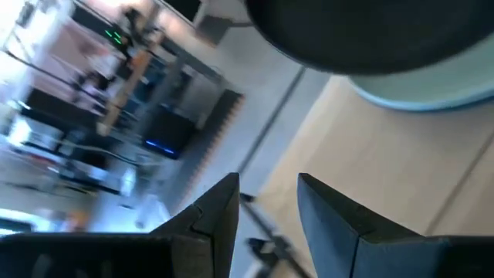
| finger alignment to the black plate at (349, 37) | right: 2.7 in; up: 2.6 in |
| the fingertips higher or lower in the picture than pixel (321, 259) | higher |
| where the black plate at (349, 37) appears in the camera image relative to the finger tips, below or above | above |
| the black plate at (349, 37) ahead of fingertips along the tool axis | 4.5 in |
